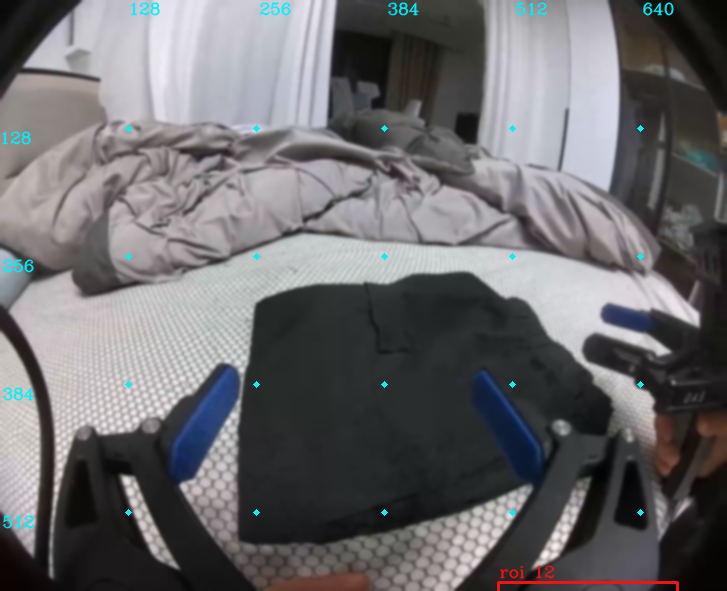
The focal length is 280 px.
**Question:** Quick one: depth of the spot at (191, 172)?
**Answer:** 0.64 meters

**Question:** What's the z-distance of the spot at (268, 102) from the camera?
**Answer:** 1.38 meters

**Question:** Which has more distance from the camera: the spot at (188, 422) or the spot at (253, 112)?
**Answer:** The spot at (253, 112)

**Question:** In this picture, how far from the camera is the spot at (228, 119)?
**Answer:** 1.37 meters

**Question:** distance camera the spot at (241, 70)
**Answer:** 1.21 meters

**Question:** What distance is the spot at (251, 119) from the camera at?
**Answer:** 1.42 meters

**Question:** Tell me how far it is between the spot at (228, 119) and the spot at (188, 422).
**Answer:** 1.89 meters

